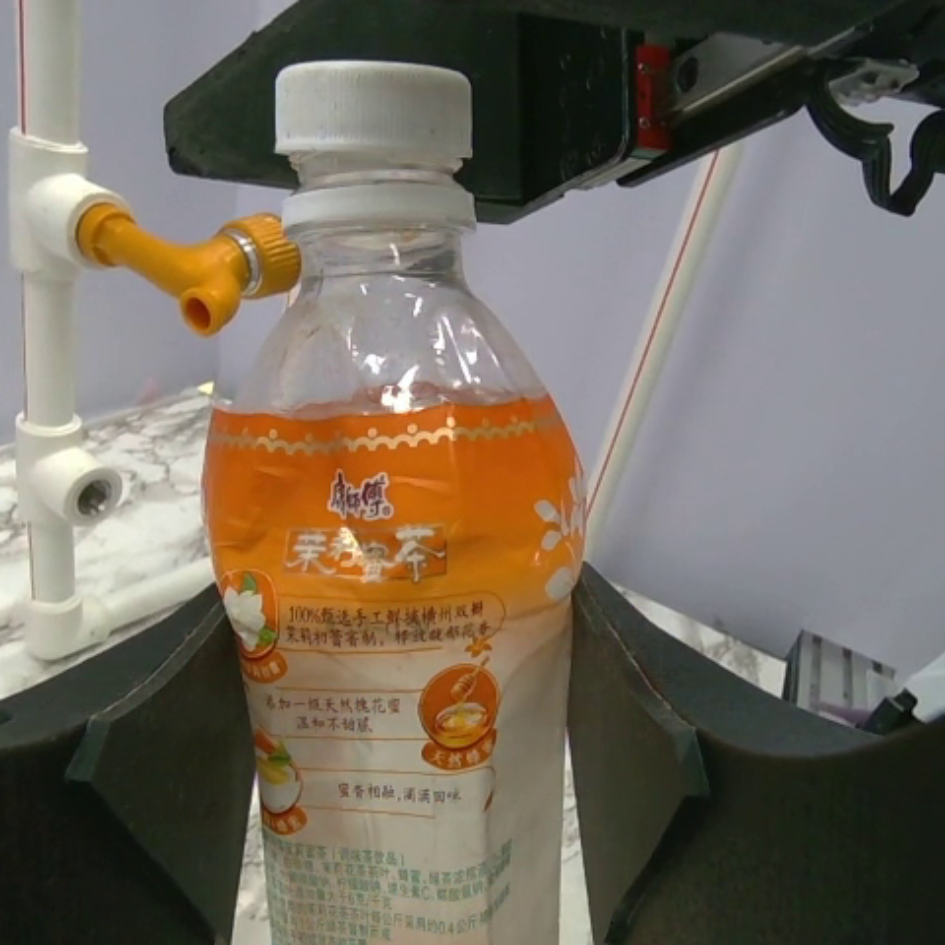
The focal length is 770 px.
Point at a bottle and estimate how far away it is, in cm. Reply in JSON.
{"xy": [394, 512], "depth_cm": 10.3}
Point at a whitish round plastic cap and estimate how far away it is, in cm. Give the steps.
Location: (390, 109)
Endpoints: (276, 103), (469, 119)
Span in the image = √((469 − 276)² + (119 − 103)²) = 194 px
True span ≈ 2.8 cm
Distance = focal length × true span / span in the image = 770 × 2.8 / 194 = 11.1 cm
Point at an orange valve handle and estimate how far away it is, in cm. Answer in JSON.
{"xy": [245, 260], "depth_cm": 35.0}
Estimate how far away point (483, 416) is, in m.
0.107
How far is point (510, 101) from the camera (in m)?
0.176
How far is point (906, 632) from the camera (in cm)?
73.0
